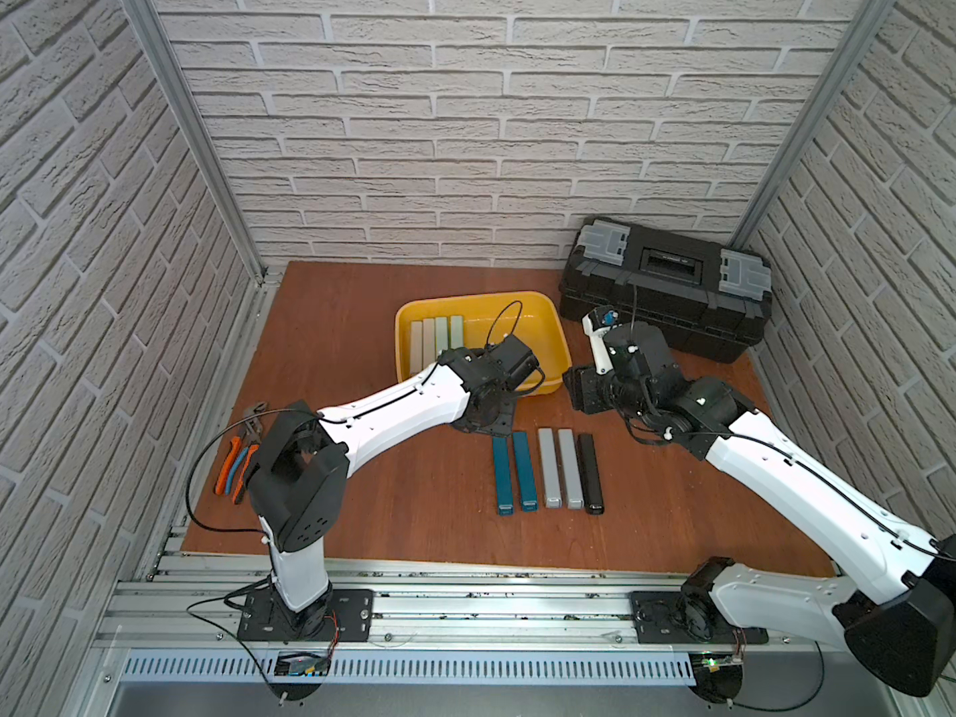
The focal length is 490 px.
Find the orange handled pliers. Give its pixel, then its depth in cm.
(236, 443), 92.1 cm
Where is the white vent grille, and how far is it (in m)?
(652, 669), 0.719 m
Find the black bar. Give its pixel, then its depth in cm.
(593, 500), 85.8 cm
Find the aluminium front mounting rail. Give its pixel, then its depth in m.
(578, 608), 0.771 m
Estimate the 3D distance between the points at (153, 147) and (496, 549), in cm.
91.7
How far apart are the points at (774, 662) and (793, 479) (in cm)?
46.5
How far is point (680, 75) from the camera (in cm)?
89.8
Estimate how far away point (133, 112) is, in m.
0.800
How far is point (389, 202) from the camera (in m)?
1.122
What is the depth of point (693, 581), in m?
0.678
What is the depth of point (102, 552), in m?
0.743
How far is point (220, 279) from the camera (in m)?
1.099
